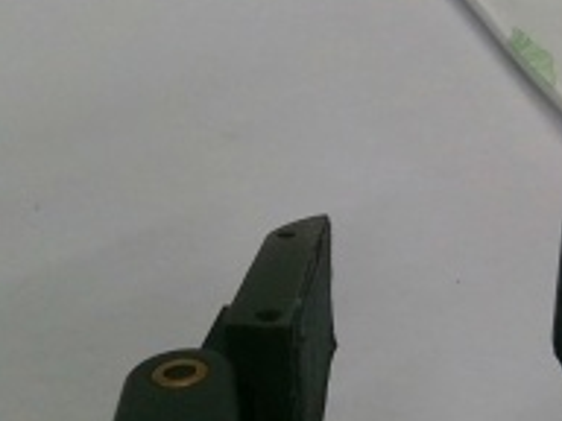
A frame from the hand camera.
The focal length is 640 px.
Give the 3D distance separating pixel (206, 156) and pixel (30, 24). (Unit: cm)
About 7.0 centimetres
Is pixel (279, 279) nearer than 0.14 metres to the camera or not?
Yes
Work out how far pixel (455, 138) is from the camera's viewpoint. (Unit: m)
About 0.210 metres
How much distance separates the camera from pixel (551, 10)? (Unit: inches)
About 9.9 inches
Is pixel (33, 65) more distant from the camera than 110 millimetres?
Yes
